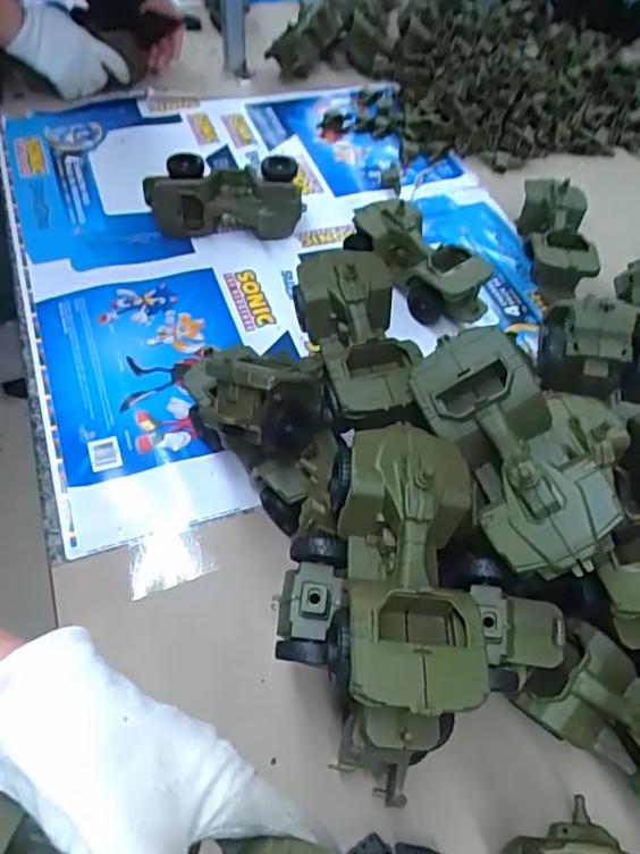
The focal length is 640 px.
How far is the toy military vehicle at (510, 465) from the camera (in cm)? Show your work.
Endpoints: (435, 347), (590, 570)
Actual size ≈ 18.8 cm
Apparent size = √((590 − 435)² + (570 − 347)²) = 272 px
Distance from the camera = focal length × actual size / apparent size = 640 × 18.8 / 272 = 44.2 cm
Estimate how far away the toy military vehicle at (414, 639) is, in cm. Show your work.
Endpoints: (404, 425), (402, 805)
Actual size ≈ 22.7 cm
Apparent size = √((404 − 402)² + (805 − 425)²) = 380 px
Distance from the camera = focal length × actual size / apparent size = 640 × 22.7 / 380 = 38.2 cm
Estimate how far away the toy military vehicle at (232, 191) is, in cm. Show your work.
Endpoints: (143, 194), (301, 196)
Actual size ≈ 19.5 cm
Apparent size = √((301 − 143)² + (196 − 194)²) = 158 px
Distance from the camera = focal length × actual size / apparent size = 640 × 19.5 / 158 = 79.0 cm
